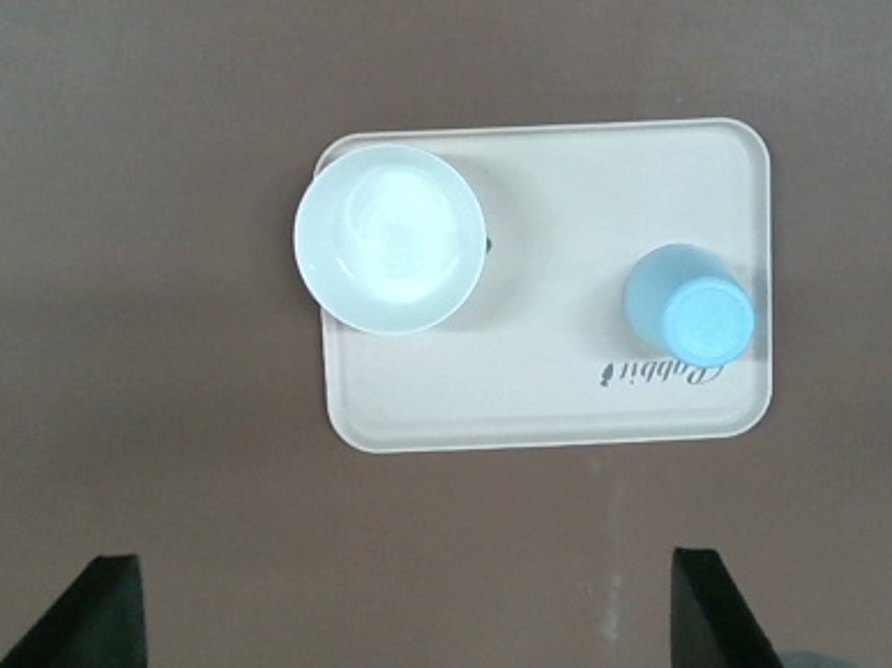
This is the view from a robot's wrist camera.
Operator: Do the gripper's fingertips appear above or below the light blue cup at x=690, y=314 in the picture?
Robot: Below.
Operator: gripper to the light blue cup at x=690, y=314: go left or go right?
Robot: Right!
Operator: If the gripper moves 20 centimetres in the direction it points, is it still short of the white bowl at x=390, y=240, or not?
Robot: yes
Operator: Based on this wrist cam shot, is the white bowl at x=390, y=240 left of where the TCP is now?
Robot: yes
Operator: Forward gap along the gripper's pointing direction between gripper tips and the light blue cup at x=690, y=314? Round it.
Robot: About 0.36 metres.
